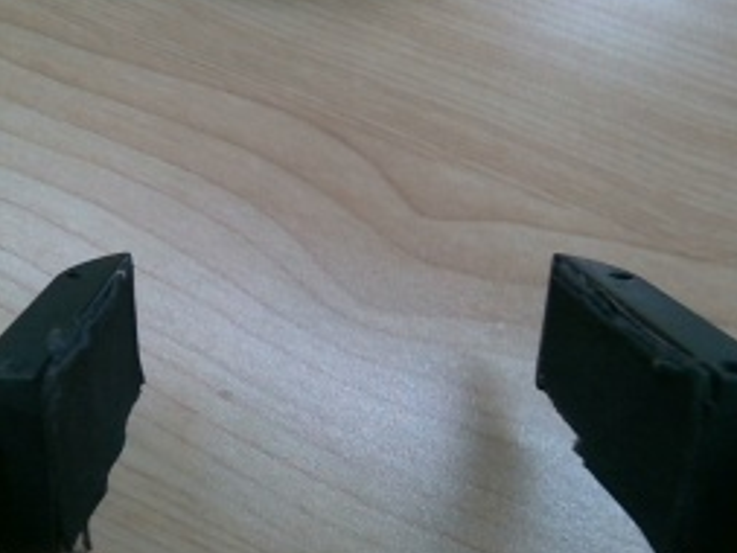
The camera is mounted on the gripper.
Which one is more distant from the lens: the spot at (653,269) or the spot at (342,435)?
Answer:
the spot at (653,269)
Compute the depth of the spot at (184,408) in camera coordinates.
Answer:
roughly 11.9 centimetres
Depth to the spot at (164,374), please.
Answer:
roughly 12.2 centimetres
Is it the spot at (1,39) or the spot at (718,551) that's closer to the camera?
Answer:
the spot at (718,551)
